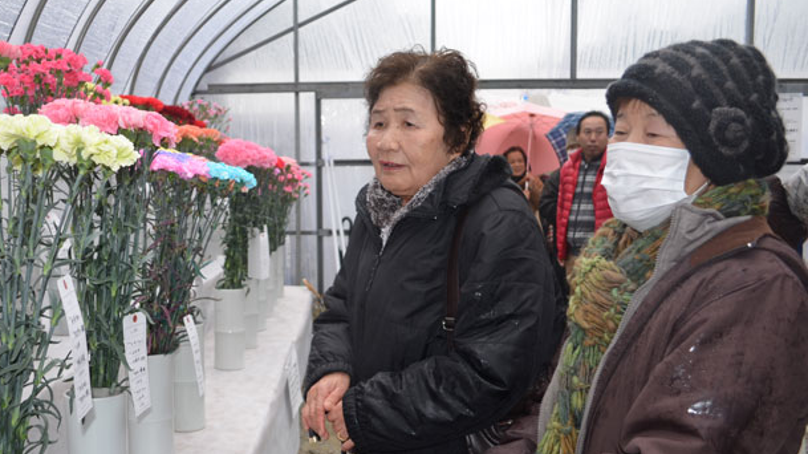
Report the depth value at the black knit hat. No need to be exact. around 1.6 meters
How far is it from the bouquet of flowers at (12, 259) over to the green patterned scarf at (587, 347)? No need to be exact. around 0.9 meters
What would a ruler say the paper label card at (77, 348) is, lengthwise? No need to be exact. around 0.2 meters
